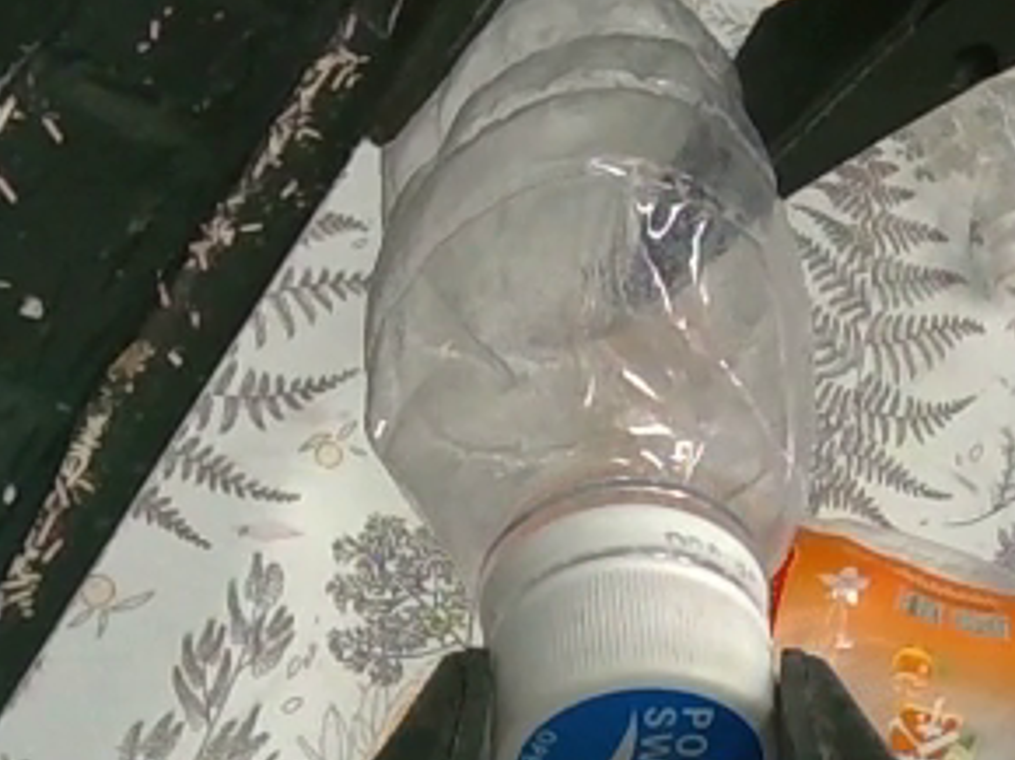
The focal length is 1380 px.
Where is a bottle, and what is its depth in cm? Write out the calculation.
Location: (586, 313)
Endpoints: (372, 378), (810, 378)
Size in pixels = 810 - 372 = 438 px
Actual size ≈ 5.6 cm
Distance from the camera = focal length × actual size / size in pixels = 1380 × 5.6 / 438 = 17.6 cm
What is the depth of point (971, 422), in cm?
50.4
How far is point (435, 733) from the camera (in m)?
0.12
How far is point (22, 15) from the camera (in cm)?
38.6
